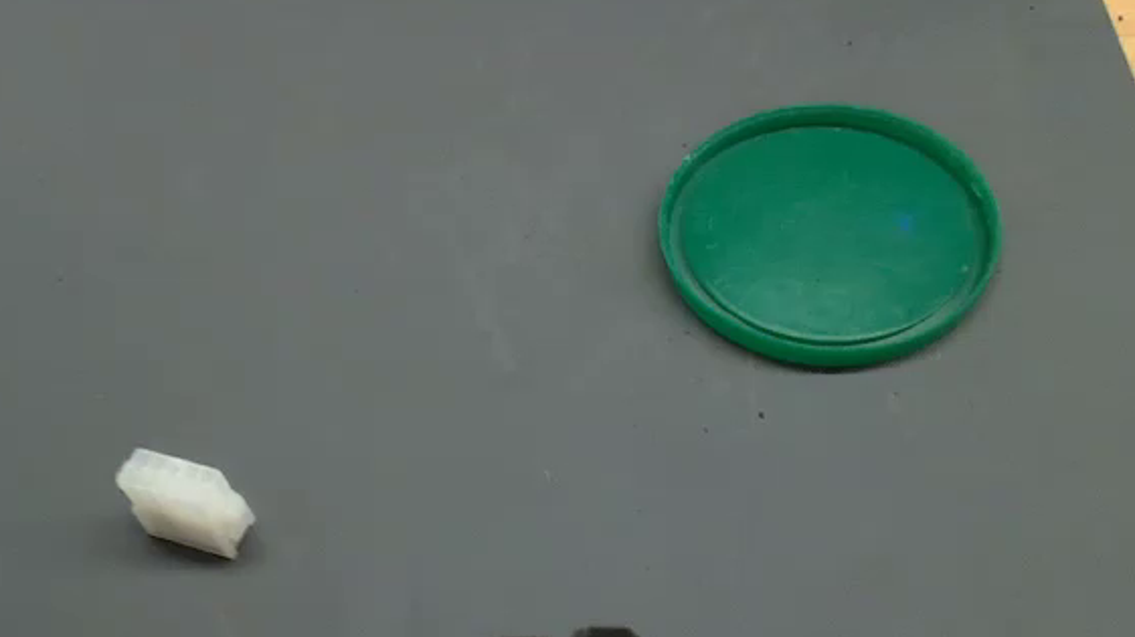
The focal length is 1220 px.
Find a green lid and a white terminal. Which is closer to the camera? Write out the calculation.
Green lid: pixel (830, 231), depth ≈ 32.9 cm
White terminal: pixel (185, 502), depth ≈ 28.4 cm
Compare the depths: 28.4 < 32.9
Closer: white terminal
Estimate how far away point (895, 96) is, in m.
0.358
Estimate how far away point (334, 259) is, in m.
0.351
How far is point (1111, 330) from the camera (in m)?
0.303
